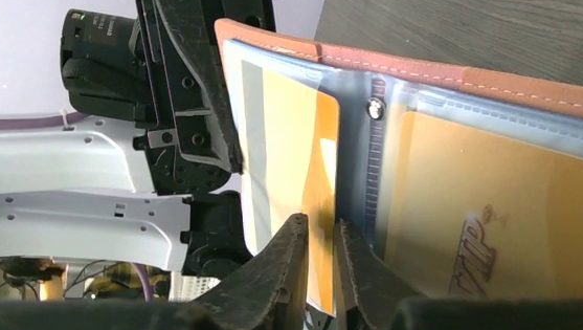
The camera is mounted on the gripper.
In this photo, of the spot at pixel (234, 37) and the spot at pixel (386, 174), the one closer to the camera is the spot at pixel (386, 174).
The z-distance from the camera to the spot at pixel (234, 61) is 157 mm.
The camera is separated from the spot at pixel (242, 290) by 83 mm.
